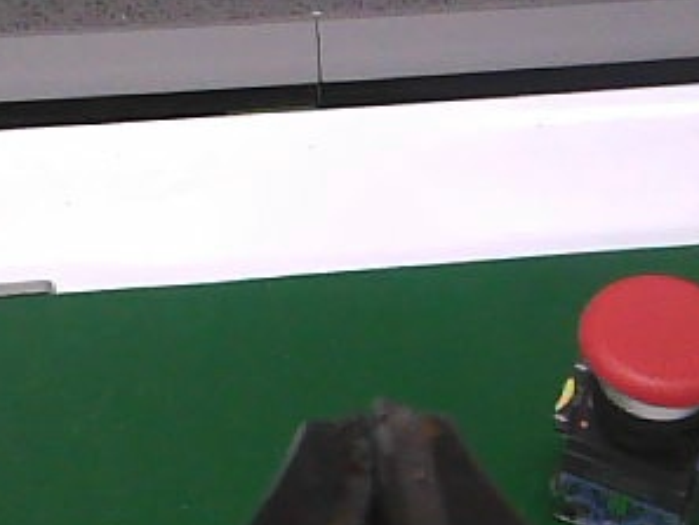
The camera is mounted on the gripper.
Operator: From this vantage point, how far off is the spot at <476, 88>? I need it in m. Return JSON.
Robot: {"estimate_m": 0.565}
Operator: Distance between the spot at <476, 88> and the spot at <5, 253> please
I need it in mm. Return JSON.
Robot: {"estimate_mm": 235}
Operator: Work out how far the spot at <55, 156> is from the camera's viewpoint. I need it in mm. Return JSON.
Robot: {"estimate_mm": 531}
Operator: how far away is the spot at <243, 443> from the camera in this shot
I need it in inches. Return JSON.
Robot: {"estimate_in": 13.6}
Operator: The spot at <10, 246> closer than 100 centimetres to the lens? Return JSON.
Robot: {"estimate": true}
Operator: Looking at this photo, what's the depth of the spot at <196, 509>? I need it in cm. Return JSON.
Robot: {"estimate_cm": 33.1}
